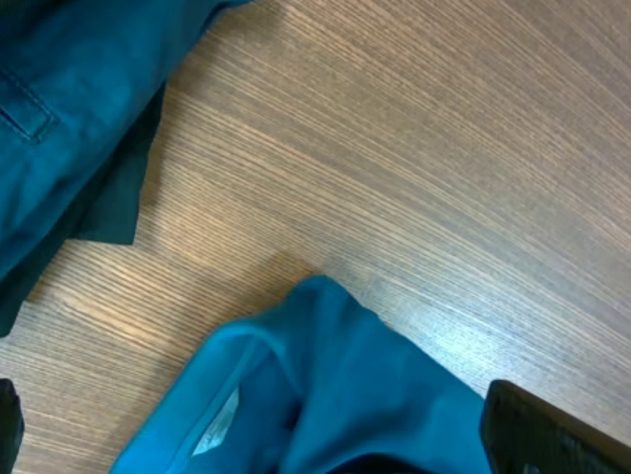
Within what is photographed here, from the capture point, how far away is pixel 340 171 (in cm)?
28.5

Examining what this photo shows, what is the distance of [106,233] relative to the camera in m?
0.21

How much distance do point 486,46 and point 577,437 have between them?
0.28 meters

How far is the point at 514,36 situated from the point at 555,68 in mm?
39

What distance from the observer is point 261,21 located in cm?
25.3

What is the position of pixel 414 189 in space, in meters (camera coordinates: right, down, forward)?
(0.060, -0.030, 0.306)

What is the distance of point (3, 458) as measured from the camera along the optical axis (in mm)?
82

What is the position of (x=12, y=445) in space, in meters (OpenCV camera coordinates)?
(-0.059, 0.041, 0.086)

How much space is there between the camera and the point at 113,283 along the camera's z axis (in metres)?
0.25

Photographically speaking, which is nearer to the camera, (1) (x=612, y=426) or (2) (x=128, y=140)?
(2) (x=128, y=140)

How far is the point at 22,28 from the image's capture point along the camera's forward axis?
0.513 ft

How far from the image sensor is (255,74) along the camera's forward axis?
0.842 ft

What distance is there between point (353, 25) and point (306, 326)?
0.555 ft

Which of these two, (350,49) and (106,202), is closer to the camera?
(106,202)

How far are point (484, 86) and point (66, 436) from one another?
1.064 ft

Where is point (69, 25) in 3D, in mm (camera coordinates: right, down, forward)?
(-87, -75, 159)

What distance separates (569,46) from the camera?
1.082ft

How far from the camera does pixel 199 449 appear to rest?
270 mm

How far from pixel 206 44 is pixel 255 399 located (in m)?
0.20

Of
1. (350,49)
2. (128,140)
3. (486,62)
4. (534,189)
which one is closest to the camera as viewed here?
(128,140)

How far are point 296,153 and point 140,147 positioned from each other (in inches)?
3.61

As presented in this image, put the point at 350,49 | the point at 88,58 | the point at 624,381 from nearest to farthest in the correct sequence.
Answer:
1. the point at 88,58
2. the point at 350,49
3. the point at 624,381

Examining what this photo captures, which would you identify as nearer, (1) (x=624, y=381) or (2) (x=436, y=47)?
(2) (x=436, y=47)
